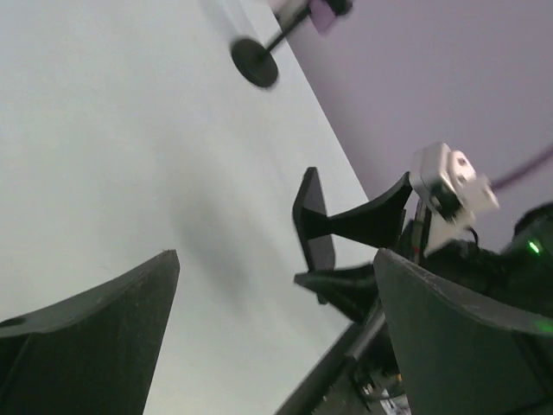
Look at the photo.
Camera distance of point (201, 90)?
0.551 meters
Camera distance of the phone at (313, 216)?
0.352 meters
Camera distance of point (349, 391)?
0.527 meters
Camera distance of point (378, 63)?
0.769 meters
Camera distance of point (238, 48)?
0.642 meters
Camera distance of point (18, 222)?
0.318 meters
